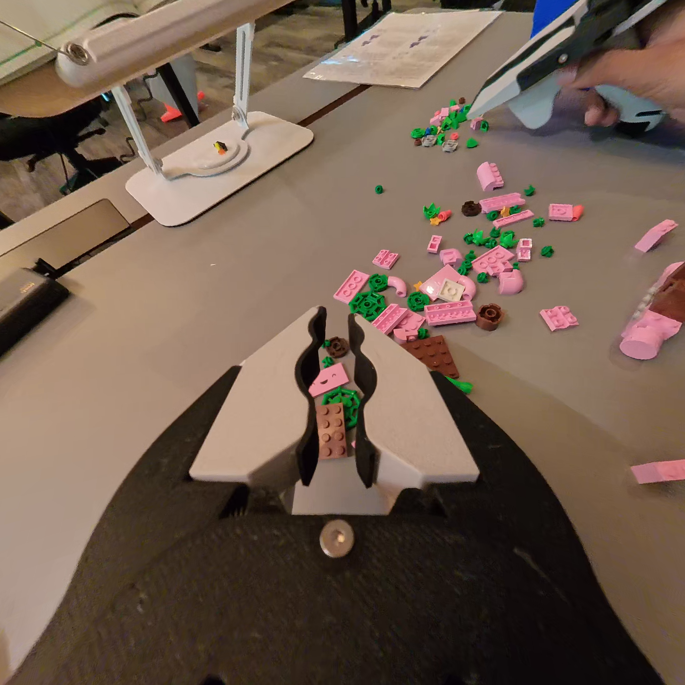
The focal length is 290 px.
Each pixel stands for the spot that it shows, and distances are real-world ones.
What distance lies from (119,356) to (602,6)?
17.78 inches

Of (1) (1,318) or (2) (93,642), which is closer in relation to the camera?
(2) (93,642)

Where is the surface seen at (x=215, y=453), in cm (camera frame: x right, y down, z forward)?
(-3.0, 2.6, 6.8)

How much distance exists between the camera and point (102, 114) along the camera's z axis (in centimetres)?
267.6

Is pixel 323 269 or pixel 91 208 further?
pixel 91 208

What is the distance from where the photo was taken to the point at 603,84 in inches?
9.13

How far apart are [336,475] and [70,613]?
13.5 cm

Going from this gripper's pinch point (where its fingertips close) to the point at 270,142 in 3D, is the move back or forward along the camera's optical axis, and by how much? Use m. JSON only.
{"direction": "forward", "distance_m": 0.227}

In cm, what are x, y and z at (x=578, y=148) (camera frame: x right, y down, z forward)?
(23.0, -18.8, 27.9)

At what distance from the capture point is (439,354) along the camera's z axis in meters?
0.193

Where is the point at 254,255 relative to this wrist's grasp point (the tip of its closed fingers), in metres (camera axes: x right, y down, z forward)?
(-0.085, -0.070, 0.125)

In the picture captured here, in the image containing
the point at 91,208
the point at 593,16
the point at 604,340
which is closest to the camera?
the point at 604,340

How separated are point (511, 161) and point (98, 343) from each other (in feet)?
1.393

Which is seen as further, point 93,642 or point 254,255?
point 254,255

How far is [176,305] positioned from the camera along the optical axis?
0.259 meters

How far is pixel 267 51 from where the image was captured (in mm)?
2825

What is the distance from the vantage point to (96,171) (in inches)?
65.93

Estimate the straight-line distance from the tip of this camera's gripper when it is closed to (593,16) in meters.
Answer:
0.295

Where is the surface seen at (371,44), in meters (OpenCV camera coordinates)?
(0.051, -0.526, 0.508)

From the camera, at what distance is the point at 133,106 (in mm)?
2626

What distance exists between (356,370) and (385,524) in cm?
6.3

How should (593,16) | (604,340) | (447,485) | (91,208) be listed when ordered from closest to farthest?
(447,485) → (604,340) → (593,16) → (91,208)

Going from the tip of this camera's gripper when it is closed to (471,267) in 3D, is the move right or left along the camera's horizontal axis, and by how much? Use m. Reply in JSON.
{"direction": "right", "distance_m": 0.101}

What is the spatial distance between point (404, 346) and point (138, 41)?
11.53 inches

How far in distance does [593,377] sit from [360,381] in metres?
0.157

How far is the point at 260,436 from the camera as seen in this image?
72 mm

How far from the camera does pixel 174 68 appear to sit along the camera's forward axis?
5.113 ft
